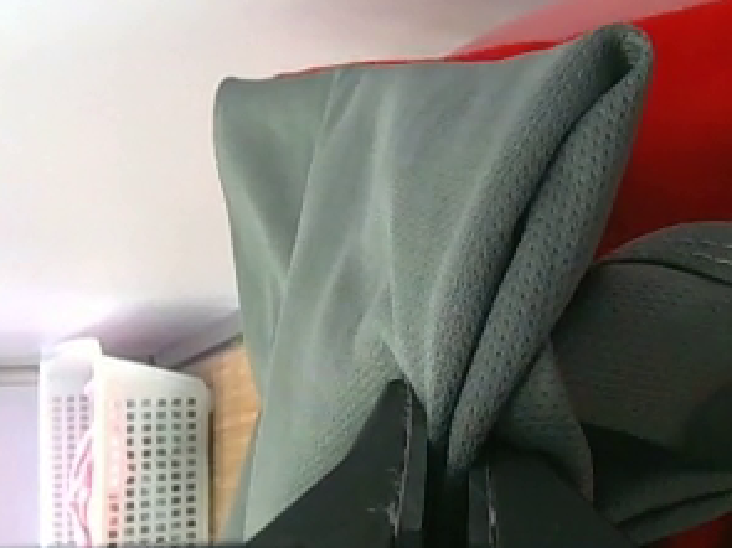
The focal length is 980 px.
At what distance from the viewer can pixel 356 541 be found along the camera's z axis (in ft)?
0.268

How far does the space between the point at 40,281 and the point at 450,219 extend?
2.012ft

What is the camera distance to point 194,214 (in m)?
0.532

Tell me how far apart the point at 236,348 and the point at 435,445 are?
716 millimetres

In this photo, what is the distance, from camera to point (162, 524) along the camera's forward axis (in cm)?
82.4

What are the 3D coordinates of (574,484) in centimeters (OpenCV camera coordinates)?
(2.3, 2.3, 10.4)

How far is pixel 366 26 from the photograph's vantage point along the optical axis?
0.307 m

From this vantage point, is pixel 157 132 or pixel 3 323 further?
pixel 3 323

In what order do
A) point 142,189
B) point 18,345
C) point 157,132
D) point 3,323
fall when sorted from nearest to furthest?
1. point 157,132
2. point 142,189
3. point 3,323
4. point 18,345

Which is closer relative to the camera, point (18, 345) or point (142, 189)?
point (142, 189)

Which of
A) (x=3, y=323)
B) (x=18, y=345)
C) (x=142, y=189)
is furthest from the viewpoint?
(x=18, y=345)

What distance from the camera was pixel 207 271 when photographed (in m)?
0.676

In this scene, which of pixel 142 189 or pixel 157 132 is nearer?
pixel 157 132

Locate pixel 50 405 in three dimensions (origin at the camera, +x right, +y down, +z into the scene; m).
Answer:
(-0.339, 0.143, 1.098)

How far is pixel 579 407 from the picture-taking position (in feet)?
0.398

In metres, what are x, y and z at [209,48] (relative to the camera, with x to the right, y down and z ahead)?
(-0.050, -0.073, 0.322)

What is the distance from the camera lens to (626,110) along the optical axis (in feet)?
0.352

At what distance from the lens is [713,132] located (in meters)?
0.167

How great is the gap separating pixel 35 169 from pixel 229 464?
0.437 metres

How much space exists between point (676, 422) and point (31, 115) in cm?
31.6

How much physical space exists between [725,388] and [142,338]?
0.840 meters

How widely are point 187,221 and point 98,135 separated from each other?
14.8 centimetres

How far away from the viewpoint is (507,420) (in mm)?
105
